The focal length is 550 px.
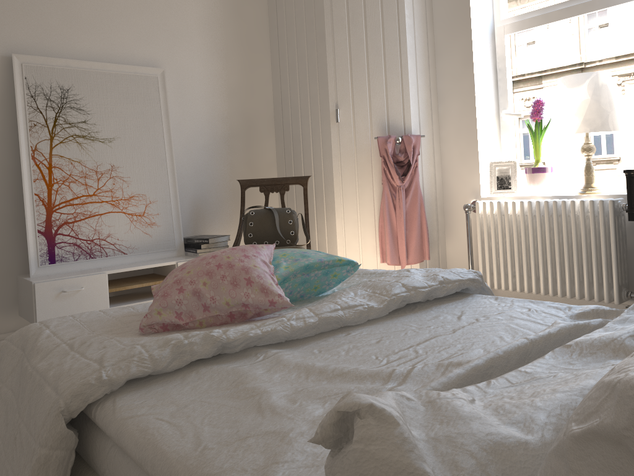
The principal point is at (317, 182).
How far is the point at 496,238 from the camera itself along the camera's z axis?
3226mm

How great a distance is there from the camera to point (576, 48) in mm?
3201

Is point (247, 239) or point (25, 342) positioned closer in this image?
point (25, 342)

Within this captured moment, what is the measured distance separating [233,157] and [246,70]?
24.6 inches

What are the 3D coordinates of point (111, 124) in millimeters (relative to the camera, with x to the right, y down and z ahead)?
(-1184, -335, 3151)

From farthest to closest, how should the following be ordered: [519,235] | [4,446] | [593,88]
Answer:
[519,235] > [593,88] > [4,446]

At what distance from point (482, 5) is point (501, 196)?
124 cm

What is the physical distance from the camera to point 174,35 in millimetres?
3496

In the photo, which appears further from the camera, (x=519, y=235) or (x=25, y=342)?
(x=519, y=235)

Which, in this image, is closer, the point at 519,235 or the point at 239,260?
the point at 239,260

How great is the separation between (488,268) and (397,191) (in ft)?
2.30

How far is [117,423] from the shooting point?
2.90 ft

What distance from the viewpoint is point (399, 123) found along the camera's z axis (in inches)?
137

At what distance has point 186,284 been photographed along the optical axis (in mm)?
1340

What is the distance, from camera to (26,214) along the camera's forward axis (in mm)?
2791

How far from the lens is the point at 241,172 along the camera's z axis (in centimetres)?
378

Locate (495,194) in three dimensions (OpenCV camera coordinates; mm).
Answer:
(1105, 74, 3390)

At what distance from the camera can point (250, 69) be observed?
12.7ft

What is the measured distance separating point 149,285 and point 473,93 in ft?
7.41

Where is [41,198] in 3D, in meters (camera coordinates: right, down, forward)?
(-1.44, 0.08, 2.86)

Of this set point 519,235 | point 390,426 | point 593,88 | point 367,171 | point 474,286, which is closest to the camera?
point 390,426

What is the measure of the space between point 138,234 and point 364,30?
1.88m

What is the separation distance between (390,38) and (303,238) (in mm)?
1459
